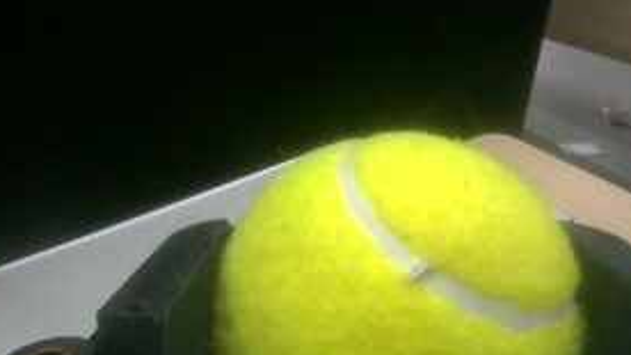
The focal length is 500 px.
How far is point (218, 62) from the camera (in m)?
1.09
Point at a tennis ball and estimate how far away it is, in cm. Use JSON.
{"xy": [396, 321], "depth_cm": 7.0}
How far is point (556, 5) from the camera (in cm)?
170.3
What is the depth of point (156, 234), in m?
0.23
